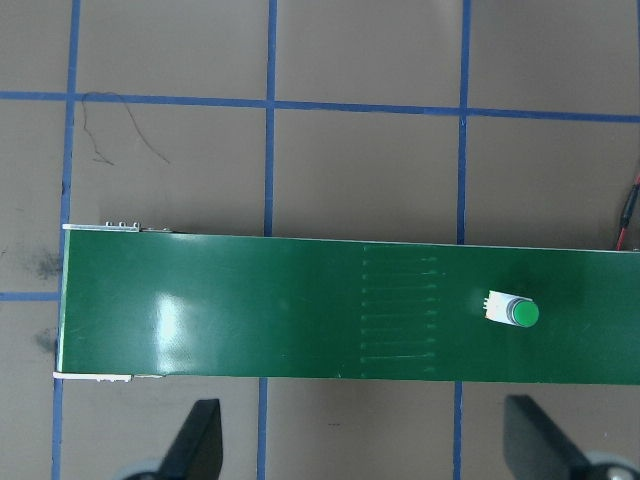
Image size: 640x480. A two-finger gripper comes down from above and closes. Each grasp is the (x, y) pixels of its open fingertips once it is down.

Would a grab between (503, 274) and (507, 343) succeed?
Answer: Yes

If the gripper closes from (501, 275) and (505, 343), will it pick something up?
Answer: Yes

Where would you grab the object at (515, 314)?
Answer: [[505, 332], [514, 285]]

